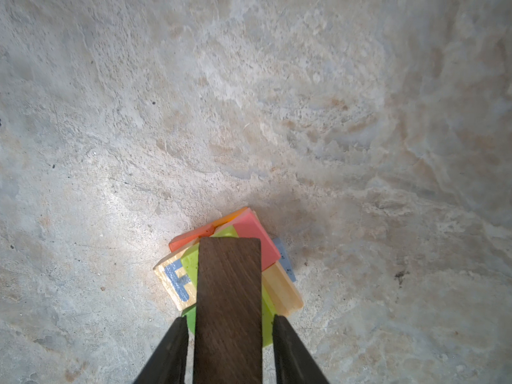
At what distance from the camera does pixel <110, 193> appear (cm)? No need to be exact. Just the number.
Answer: 15
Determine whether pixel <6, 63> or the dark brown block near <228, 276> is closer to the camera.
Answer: dark brown block near <228, 276>
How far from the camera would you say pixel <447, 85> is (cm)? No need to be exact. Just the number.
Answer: 16
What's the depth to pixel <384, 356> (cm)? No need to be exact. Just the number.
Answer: 18
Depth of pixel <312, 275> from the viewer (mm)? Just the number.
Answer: 171
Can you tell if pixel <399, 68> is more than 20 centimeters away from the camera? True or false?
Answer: false
